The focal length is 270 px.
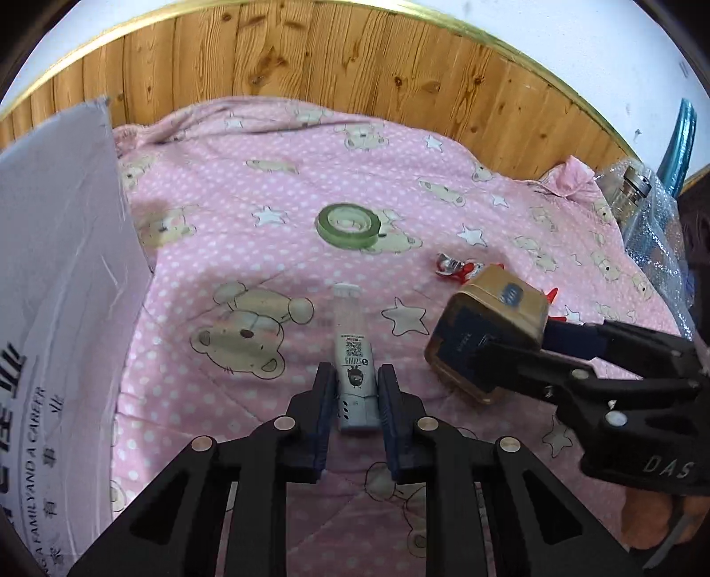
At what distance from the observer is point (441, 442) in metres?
0.07

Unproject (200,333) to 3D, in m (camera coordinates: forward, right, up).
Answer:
(0.129, -0.083, -0.018)

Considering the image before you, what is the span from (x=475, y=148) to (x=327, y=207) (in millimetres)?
310

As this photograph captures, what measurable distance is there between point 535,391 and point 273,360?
0.388 feet

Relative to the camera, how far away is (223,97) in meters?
0.26

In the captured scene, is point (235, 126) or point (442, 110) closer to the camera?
point (235, 126)

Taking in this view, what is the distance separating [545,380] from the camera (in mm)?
78

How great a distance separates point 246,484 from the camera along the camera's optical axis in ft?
0.17

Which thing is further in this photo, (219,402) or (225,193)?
(225,193)

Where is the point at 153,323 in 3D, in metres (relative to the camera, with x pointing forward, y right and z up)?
(0.126, -0.116, -0.013)

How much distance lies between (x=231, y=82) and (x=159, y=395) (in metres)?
0.36

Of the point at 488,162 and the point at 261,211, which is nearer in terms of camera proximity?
the point at 261,211

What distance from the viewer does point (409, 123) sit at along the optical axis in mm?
323

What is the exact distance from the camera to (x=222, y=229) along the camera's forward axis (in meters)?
0.18

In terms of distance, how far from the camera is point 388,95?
0.945ft

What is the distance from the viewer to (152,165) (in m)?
0.21
